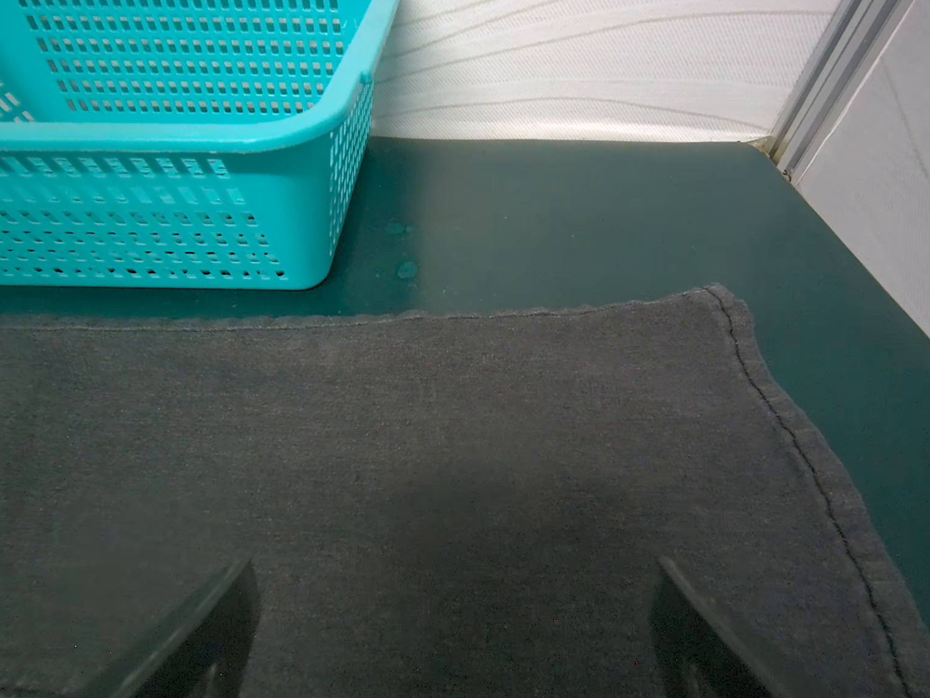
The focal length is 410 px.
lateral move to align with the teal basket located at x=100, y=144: 0.130 m left
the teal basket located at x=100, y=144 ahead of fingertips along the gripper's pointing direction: 0.110 m
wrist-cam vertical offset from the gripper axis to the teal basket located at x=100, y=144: 0.086 m up
